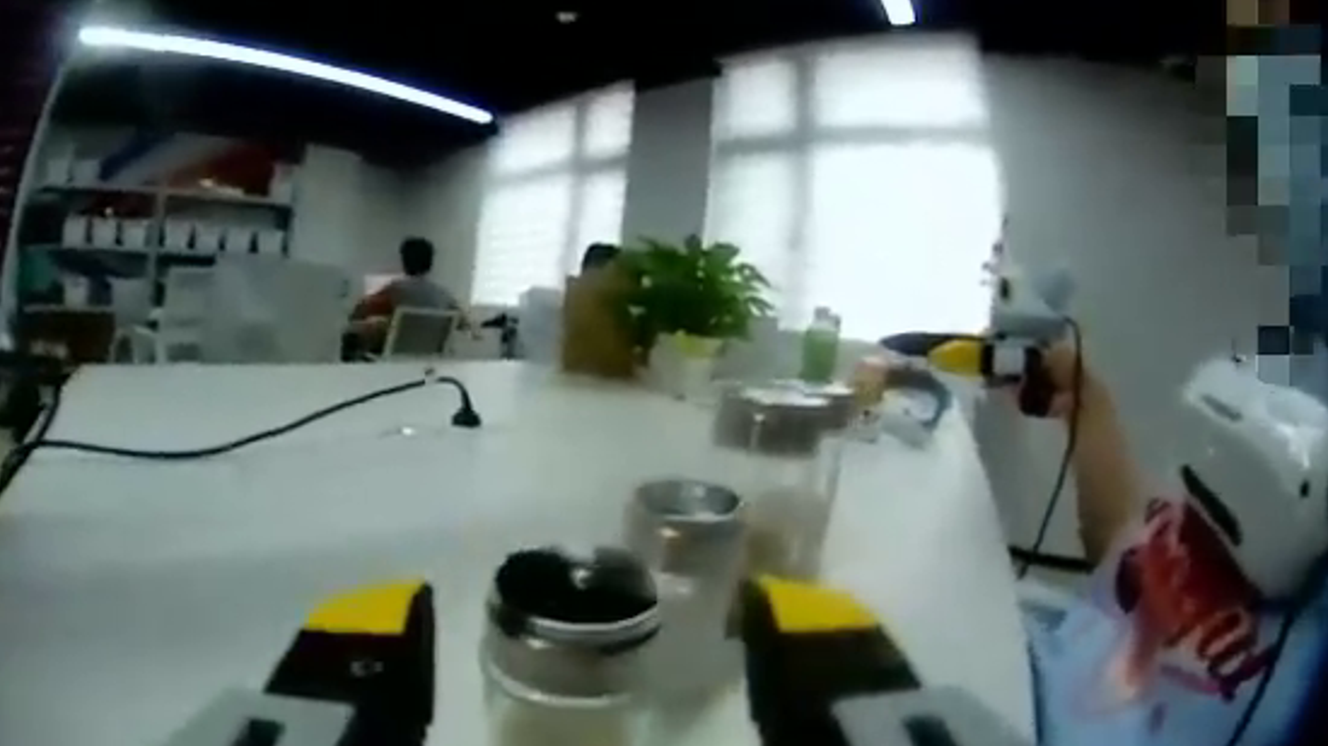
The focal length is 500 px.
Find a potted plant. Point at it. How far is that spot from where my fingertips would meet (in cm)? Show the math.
Where the fingertips would meet: at (583, 558), depth ≈ 12.4 cm
Potted plant: at (689, 298), depth ≈ 109.1 cm
Forward = object depth - fingertip depth = 109.1 - 12.4 = 96.7 cm
Right of the fingertips ≈ 21.4 cm
Down from the fingertips ≈ -19.8 cm
Straight-line distance = √(forward² + right² + down²) = √(96.7² + 21.4² + (-19.8)²) = 101.0 cm
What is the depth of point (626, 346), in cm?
124.0
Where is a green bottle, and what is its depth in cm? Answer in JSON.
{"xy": [817, 348], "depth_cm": 85.7}
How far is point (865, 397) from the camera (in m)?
0.79
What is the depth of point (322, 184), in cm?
452.9
